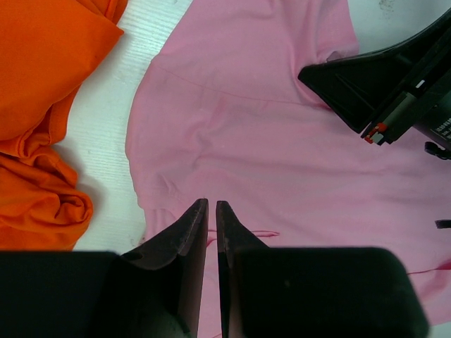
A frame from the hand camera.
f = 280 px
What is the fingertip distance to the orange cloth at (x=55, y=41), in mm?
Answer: 177mm
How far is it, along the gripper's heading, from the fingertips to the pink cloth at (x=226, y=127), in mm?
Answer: 133mm
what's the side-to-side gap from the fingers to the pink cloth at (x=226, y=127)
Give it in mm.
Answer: 9mm to the right
